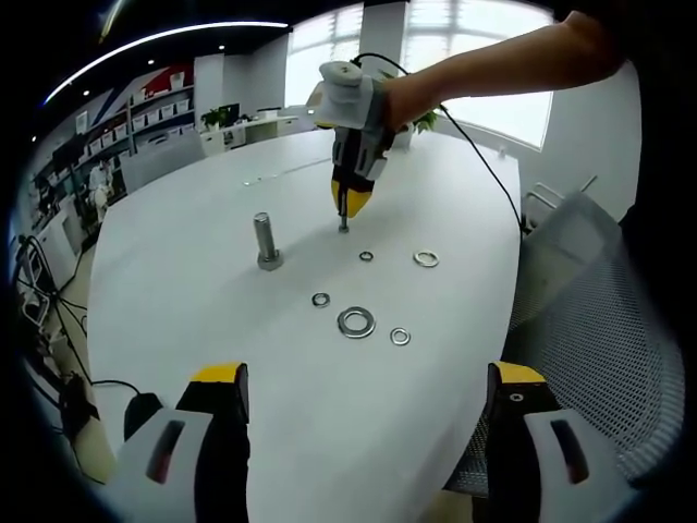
The range from the camera to the spot at pixel <230, 92> is 295.4 cm.
Along the camera's viewing axis, the spot at pixel <225, 335> is 19.2 cm out.
Of the spot at pixel <442, 231> and the spot at pixel <301, 166>, the one farther from the camera is the spot at pixel <301, 166>.
